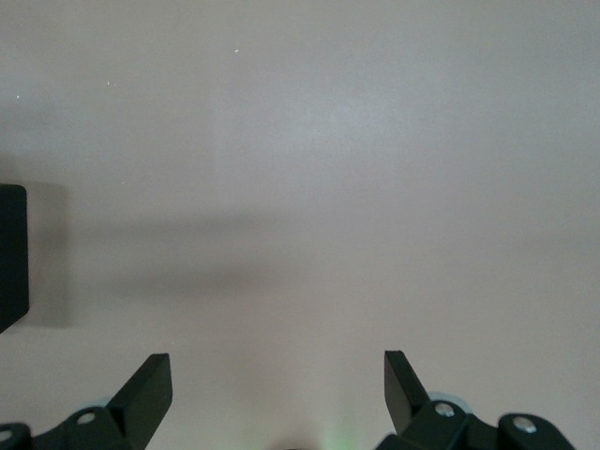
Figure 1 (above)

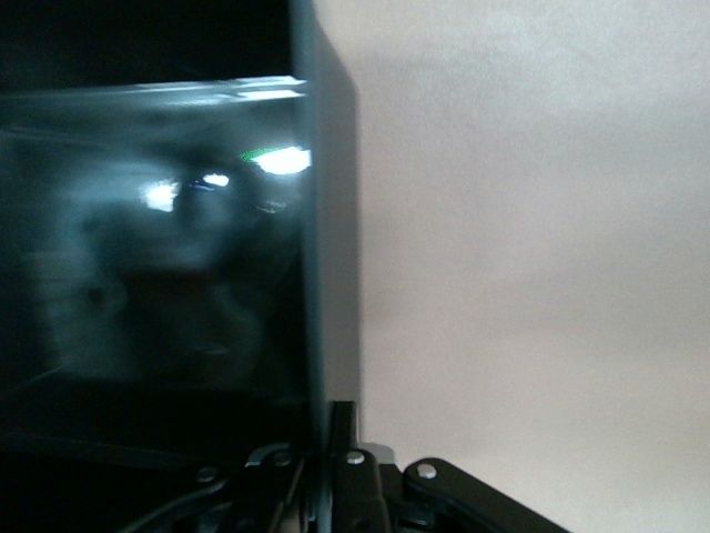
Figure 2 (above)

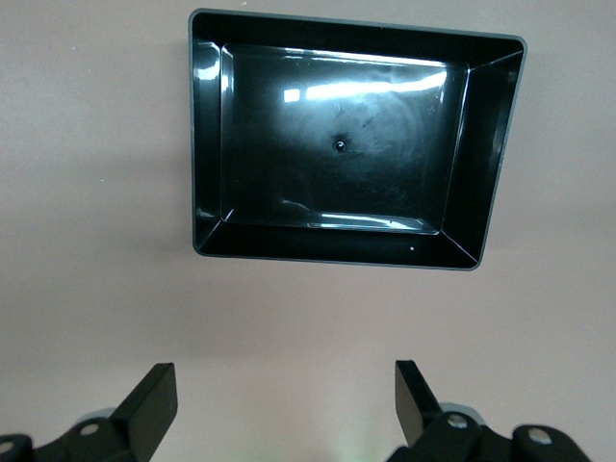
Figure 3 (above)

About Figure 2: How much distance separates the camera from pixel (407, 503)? around 107 mm
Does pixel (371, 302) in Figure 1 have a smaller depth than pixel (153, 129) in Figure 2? no
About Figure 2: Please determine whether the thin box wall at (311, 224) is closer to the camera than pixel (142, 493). no
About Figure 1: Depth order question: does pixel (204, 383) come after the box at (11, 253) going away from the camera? yes
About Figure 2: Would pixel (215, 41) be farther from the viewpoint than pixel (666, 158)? no
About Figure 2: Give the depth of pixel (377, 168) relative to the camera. around 246 mm
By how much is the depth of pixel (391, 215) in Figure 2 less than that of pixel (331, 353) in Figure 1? 409 mm
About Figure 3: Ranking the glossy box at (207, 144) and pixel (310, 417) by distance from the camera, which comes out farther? pixel (310, 417)
